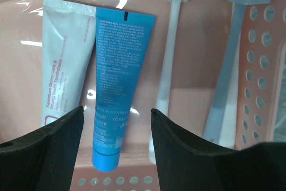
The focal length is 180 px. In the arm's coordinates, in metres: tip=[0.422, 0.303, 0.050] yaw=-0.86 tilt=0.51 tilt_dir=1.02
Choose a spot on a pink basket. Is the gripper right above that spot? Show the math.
Pink basket: pixel (254, 72)
Spot straight below the gripper: (118, 105)
Gap right in the picture: about 0.098 m
Gap up in the picture: about 0.036 m
Picture right, in the arm's axes = (cos(yaw), sin(yaw)) = (cos(-0.86), sin(-0.86)) = (0.652, -0.758)
Picture up, in the arm's axes = (-sin(yaw), cos(yaw)) = (0.758, 0.652)
Move = gap right * picture right + gap up * picture up = 0.098 * (0.652, -0.758) + 0.036 * (0.758, 0.652) = (0.091, -0.051) m
New position = tip + move = (0.422, 0.303) + (0.091, -0.051) = (0.513, 0.252) m
Distance to move = sqrt(0.091^2 + (-0.051)^2) = 0.104 m
Lined up (within 0.02 m)? 0.104 >= 0.02, so no
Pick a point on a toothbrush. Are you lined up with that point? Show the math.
Toothbrush: pixel (171, 55)
Spot straight below the gripper: (118, 105)
Gap right in the picture: about 0.042 m
Gap up in the picture: about 0.041 m
Picture right, in the arm's axes = (cos(yaw), sin(yaw)) = (cos(-0.86), sin(-0.86)) = (0.652, -0.758)
Picture up, in the arm's axes = (-sin(yaw), cos(yaw)) = (0.758, 0.652)
Move = gap right * picture right + gap up * picture up = 0.042 * (0.652, -0.758) + 0.041 * (0.758, 0.652) = (0.058, -0.005) m
New position = tip + move = (0.422, 0.303) + (0.058, -0.005) = (0.480, 0.298) m
Distance to move = sqrt(0.058^2 + (-0.005)^2) = 0.058 m
Lined up (within 0.02 m)? 0.058 >= 0.02, so no
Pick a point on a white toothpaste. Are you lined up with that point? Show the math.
White toothpaste: pixel (68, 59)
Spot straight below the gripper: (118, 105)
Gap right in the picture: about -0.043 m
Gap up in the picture: about 0.037 m
Picture right, in the arm's axes = (cos(yaw), sin(yaw)) = (cos(-0.86), sin(-0.86)) = (0.652, -0.758)
Picture up, in the arm's axes = (-sin(yaw), cos(yaw)) = (0.758, 0.652)
Move = gap right * picture right + gap up * picture up = -0.043 * (0.652, -0.758) + 0.037 * (0.758, 0.652) = (0.000, 0.057) m
New position = tip + move = (0.422, 0.303) + (0.000, 0.057) = (0.422, 0.360) m
Distance to move = sqrt(0.000^2 + 0.057^2) = 0.057 m
Lined up (within 0.02 m)? 0.057 >= 0.02, so no
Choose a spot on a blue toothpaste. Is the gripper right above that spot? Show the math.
Blue toothpaste: pixel (122, 68)
Spot straight below the gripper: (118, 105)
Gap right in the picture: about 0.003 m
Gap up in the picture: about 0.031 m
Picture right, in the arm's axes = (cos(yaw), sin(yaw)) = (cos(-0.86), sin(-0.86)) = (0.652, -0.758)
Picture up, in the arm's axes = (-sin(yaw), cos(yaw)) = (0.758, 0.652)
Move = gap right * picture right + gap up * picture up = 0.003 * (0.652, -0.758) + 0.031 * (0.758, 0.652) = (0.025, 0.018) m
New position = tip + move = (0.422, 0.303) + (0.025, 0.018) = (0.447, 0.321) m
Distance to move = sqrt(0.025^2 + 0.018^2) = 0.031 m
Lined up (within 0.02 m)? 0.031 >= 0.02, so no
